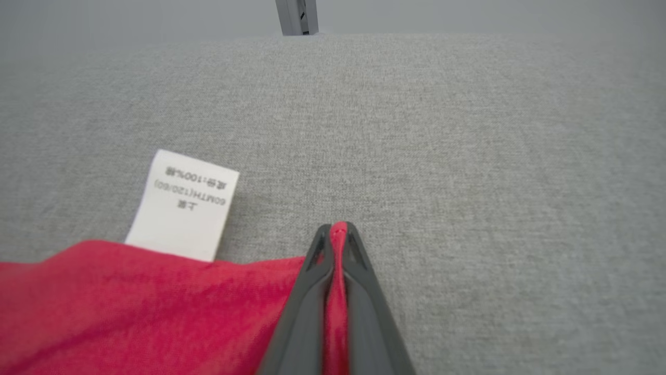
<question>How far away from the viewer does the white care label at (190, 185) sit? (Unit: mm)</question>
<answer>82</answer>
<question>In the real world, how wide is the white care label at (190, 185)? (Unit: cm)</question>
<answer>2.6</answer>
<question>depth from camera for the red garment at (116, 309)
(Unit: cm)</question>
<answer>7.4</answer>
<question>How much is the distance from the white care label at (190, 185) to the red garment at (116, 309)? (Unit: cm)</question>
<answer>4.2</answer>
